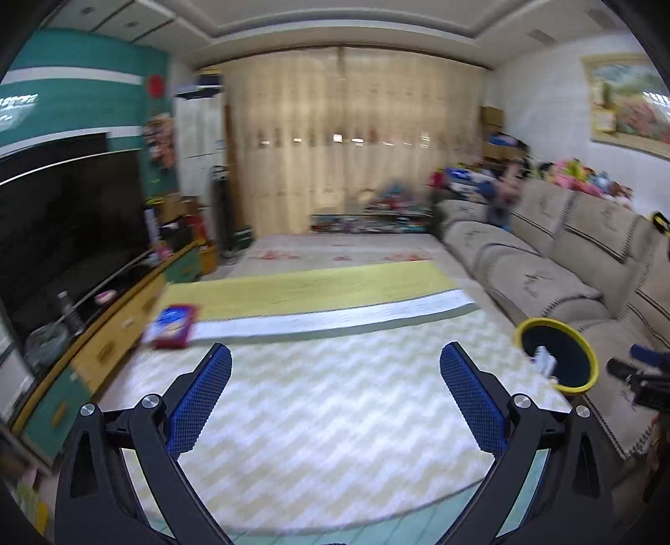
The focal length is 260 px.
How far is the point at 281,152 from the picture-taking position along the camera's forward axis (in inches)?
104.37

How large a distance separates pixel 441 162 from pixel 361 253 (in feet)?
5.256

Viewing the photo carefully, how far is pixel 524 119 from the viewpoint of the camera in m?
1.732

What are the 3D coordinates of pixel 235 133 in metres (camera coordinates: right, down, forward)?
(-1.123, -1.665, 2.500)

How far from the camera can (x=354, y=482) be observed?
188 millimetres

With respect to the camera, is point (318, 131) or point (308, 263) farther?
point (318, 131)

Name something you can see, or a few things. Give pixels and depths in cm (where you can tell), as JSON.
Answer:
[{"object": "sofa", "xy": [540, 281], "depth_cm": 100.4}, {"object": "yellow-rimmed bin", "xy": [561, 358]}]

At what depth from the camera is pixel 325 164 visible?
2766mm

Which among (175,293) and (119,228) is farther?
(119,228)

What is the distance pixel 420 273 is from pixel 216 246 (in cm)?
229.6

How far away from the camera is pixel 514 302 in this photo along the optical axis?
44.20 inches

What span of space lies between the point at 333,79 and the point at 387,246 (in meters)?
1.980

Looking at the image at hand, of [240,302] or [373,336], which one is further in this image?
[240,302]

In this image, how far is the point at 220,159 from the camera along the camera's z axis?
2.297 m

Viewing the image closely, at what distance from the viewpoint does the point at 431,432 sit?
23.4 centimetres

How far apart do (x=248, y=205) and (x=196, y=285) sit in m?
2.639

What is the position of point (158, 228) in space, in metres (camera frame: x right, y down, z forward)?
(-1.438, -0.400, 1.753)

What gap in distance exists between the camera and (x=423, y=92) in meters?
2.234
